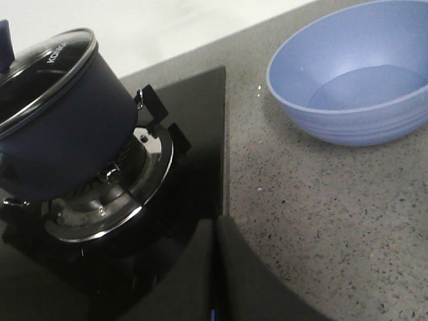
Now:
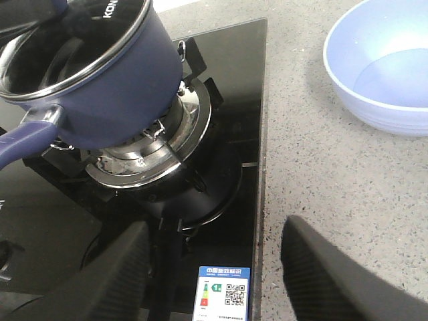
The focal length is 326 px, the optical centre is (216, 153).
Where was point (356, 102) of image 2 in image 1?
[301, 115]
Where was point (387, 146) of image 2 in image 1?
[347, 161]
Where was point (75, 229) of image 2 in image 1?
[30, 294]
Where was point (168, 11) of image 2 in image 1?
[136, 72]
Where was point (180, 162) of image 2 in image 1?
[141, 206]
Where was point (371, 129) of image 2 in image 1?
[329, 147]
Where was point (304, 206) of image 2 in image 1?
[270, 234]
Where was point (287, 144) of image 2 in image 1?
[250, 173]
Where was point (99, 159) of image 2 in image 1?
[59, 215]
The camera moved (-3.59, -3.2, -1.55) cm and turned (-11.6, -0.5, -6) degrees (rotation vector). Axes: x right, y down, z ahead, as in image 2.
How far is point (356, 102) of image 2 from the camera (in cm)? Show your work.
Match in image 1: (301, 115)
Lens distortion: small
Corrected for the turn = (301, 115) rotated by (11.6, 0.5, 6) degrees = (315, 55)
Parallax in y = 55 - 102 = -47 px
Pixels from centre = 55 - 153 = -98 px
Depth = (focal length * move down - pixels from centre * move ahead) / parallax = (326 * (-3.2) - (-98) * (-1.55)) / (-47) = (-1043.2 - 151.9) / (-47) = -1195.1 / (-47) = 25.4 cm
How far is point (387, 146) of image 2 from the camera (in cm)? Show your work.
Match in image 1: (347, 161)
Lens distortion: small
Corrected for the turn = (347, 161) rotated by (11.6, 0.5, 6) degrees = (354, 109)
Parallax in y = 109 - 146 = -37 px
Pixels from centre = 109 - 153 = -44 px
Depth = (focal length * move down - pixels from centre * move ahead) / parallax = (326 * (-3.2) - (-44) * (-1.55)) / (-37) = (-1043.2 - 68.2) / (-37) = -1111.4 / (-37) = 30.0 cm
